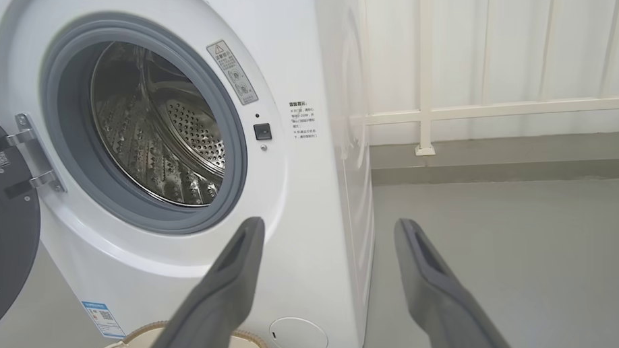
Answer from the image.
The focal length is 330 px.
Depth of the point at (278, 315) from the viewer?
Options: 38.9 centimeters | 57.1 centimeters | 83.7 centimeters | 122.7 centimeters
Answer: 57.1 centimeters
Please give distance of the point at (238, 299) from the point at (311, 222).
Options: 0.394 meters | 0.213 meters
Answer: 0.394 meters
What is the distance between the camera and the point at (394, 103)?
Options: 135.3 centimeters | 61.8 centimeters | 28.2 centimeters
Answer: 135.3 centimeters
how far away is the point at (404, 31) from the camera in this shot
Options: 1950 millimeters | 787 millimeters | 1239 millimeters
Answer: 1239 millimeters
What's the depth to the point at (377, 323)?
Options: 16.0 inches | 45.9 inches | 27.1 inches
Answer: 27.1 inches
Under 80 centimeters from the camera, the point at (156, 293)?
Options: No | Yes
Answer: Yes
